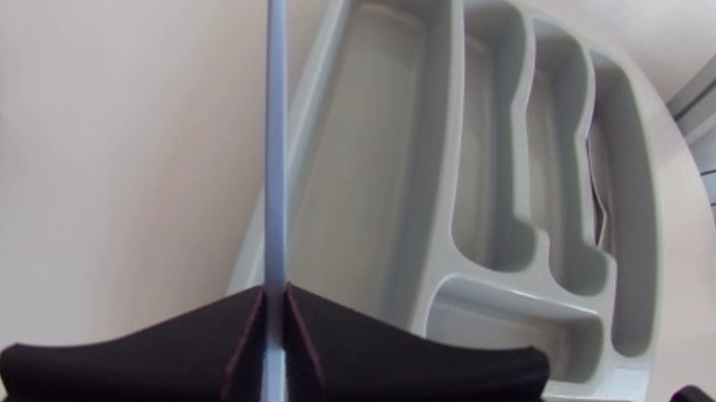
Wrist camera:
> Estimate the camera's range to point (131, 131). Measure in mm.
214 millimeters.
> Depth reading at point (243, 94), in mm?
244 millimeters.
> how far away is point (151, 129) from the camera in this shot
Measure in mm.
218 millimeters.
